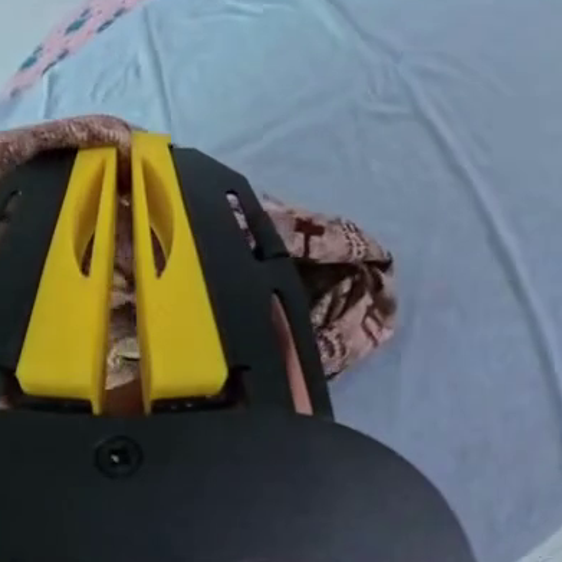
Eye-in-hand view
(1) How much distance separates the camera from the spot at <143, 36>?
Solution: 0.689 metres
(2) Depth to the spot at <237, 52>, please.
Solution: 0.580 metres
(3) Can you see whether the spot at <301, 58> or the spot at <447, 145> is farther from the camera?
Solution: the spot at <301, 58>
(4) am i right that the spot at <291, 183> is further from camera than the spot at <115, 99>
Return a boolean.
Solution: false
